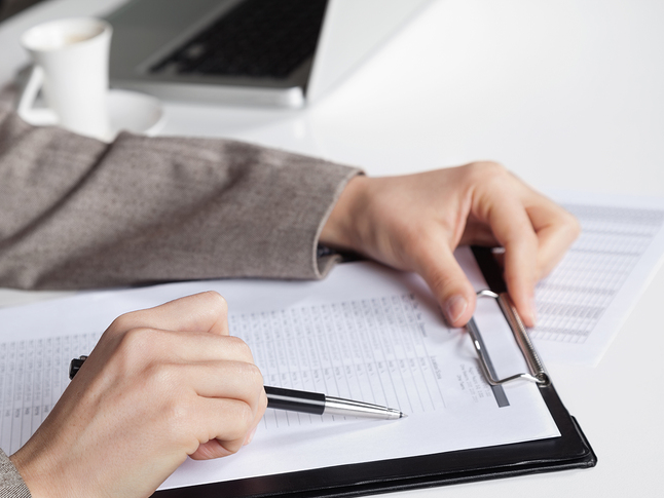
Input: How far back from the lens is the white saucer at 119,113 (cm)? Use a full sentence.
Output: The depth of the white saucer at 119,113 is 81.0 centimetres.
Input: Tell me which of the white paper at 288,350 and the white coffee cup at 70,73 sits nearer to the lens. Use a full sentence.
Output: Of the white paper at 288,350 and the white coffee cup at 70,73, the lower depth value goes to the white paper.
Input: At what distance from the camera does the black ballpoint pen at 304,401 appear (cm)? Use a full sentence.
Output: The black ballpoint pen at 304,401 sits 51.0 centimetres from the camera.
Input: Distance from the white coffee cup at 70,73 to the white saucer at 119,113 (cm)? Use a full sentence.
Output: In the real scene, the white saucer at 119,113 and the white coffee cup at 70,73 are separated by 7.6 centimetres, point to point.
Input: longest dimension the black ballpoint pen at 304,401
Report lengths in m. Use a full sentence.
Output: At its longest, the black ballpoint pen at 304,401 measures roughly 0.145 metres.
